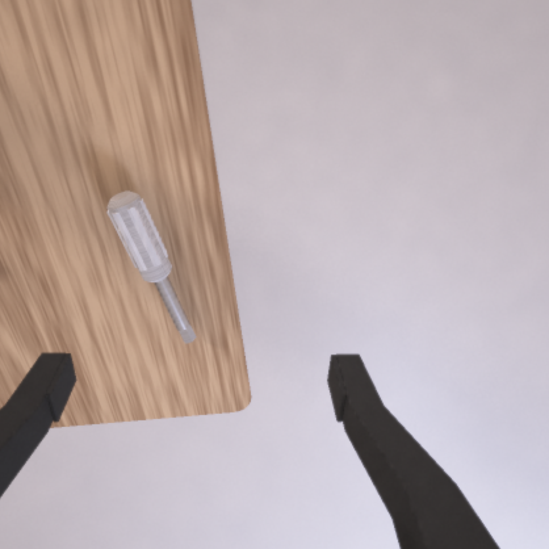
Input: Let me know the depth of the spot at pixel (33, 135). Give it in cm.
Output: 20 centimeters
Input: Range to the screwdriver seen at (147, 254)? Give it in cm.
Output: 21 centimeters
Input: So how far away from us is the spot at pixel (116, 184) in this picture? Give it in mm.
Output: 212 millimeters
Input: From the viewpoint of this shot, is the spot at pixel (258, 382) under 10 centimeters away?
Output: No
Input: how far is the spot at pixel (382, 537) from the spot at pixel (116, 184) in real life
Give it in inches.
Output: 14 inches
